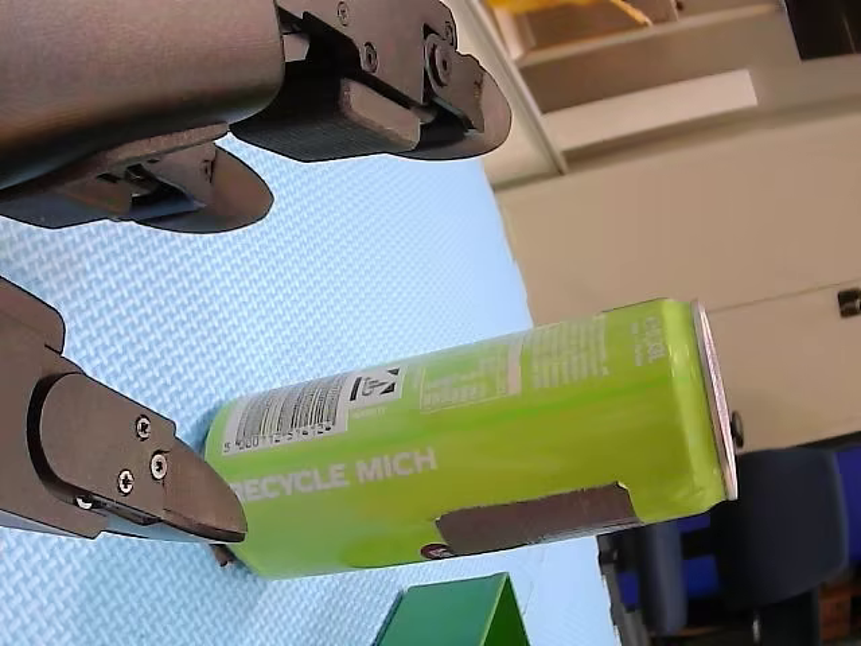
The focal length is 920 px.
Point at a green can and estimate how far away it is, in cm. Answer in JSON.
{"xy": [579, 427], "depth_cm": 20.6}
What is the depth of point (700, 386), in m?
0.197
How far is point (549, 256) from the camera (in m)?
2.437
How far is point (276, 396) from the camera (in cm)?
25.3
